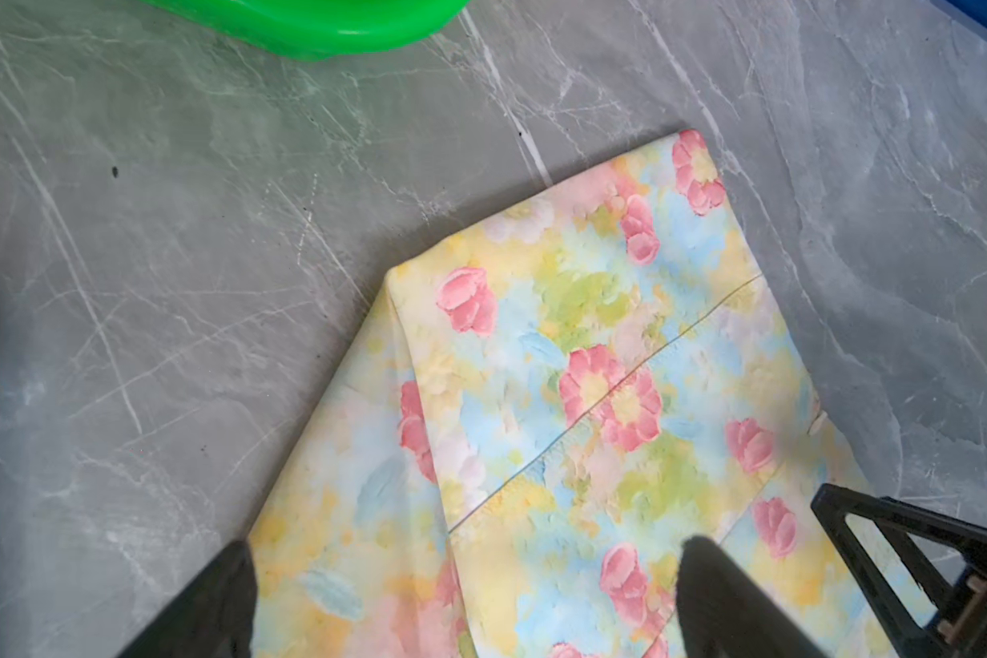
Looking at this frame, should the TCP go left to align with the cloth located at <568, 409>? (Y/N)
N.
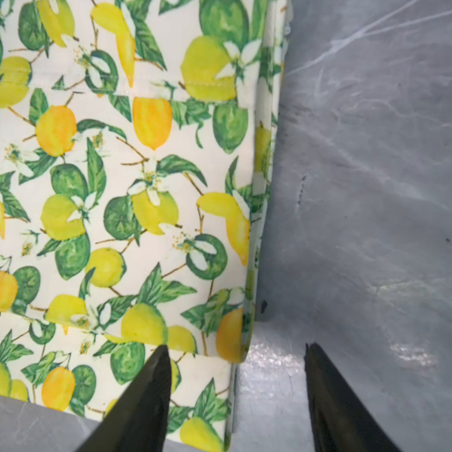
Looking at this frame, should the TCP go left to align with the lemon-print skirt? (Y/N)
Y.
